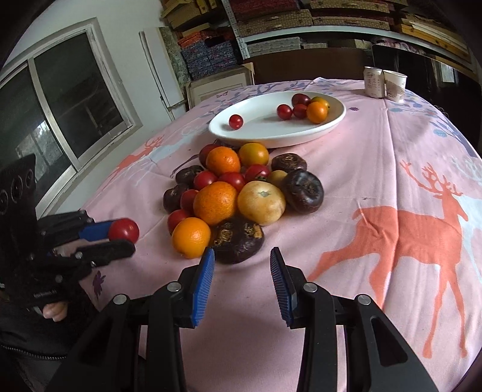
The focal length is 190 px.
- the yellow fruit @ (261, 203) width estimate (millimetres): 42
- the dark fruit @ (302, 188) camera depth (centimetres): 15.5
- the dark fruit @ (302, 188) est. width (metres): 0.041
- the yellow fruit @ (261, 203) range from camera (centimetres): 15.7
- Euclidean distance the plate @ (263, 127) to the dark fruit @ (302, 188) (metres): 0.212
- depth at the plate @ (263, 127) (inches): 12.7
